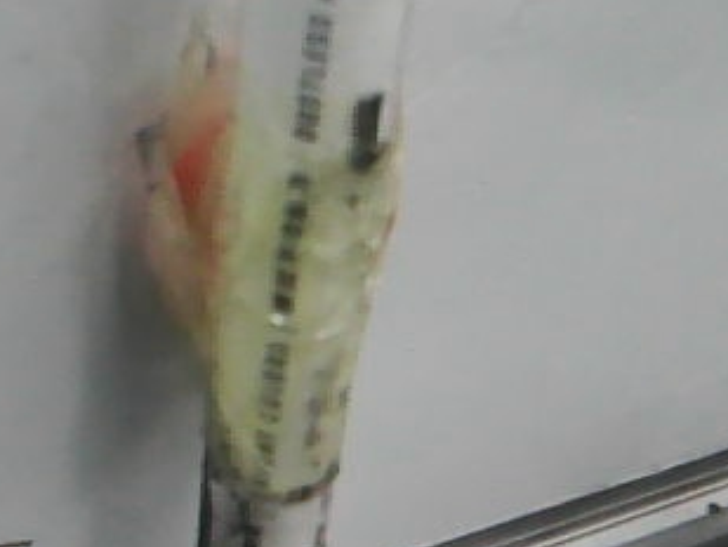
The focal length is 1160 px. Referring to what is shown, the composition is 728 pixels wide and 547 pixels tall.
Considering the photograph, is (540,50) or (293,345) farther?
(540,50)

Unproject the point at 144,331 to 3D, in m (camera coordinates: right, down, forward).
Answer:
(-0.026, 0.007, 0.134)

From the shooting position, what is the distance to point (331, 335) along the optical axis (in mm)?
115

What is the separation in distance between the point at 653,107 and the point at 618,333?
3.8cm

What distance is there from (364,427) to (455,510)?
0.030 meters

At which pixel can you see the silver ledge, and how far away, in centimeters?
[642, 493], 21.0 centimeters

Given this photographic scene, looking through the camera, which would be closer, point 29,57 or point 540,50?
point 29,57

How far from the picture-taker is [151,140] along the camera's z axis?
12.2cm

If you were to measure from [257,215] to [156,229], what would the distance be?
0.068 feet

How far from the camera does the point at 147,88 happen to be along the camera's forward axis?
0.119 meters

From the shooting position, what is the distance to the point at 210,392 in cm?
12.2

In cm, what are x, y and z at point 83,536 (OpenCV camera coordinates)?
(-3.6, 3.3, 14.5)

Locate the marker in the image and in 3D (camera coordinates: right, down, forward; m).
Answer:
(300,234), at (-0.006, -0.004, 0.108)

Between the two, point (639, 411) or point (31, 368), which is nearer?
point (31, 368)

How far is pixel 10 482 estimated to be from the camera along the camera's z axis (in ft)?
0.441

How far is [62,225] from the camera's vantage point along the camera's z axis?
121 mm

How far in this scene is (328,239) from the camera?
10.9 centimetres

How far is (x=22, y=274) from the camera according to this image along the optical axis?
0.122 m
